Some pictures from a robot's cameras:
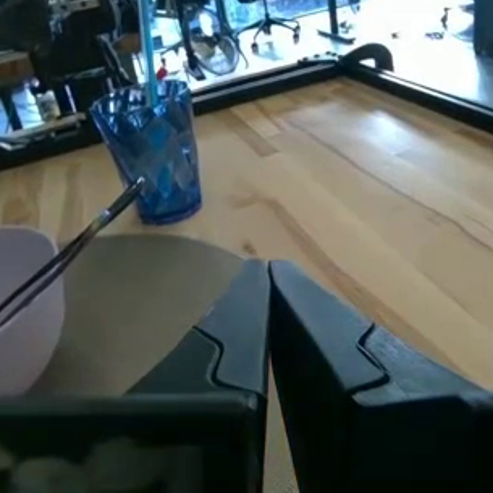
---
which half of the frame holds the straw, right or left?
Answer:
Left.
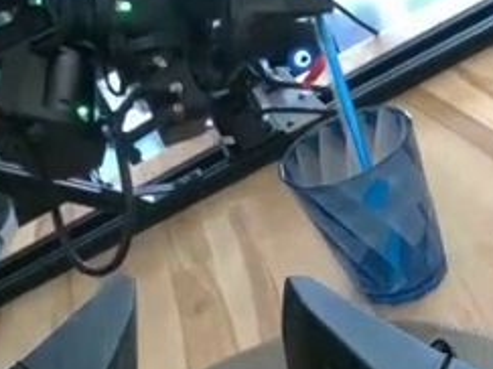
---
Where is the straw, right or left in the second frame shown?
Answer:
Right.
